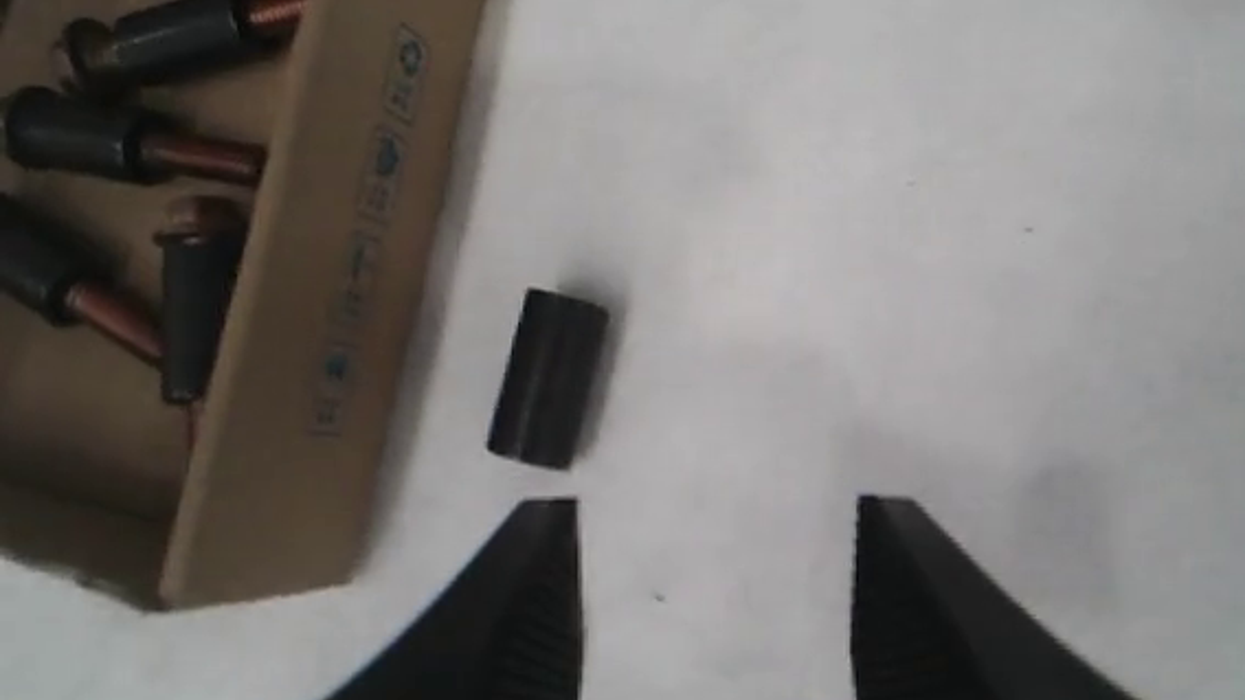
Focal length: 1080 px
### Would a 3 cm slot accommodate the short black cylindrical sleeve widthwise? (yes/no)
Yes

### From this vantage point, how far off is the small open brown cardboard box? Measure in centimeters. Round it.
About 22 cm

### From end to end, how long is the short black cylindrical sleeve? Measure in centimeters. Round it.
About 3 cm

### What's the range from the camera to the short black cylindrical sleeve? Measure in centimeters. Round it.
About 21 cm

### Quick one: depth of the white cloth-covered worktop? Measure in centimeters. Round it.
About 21 cm

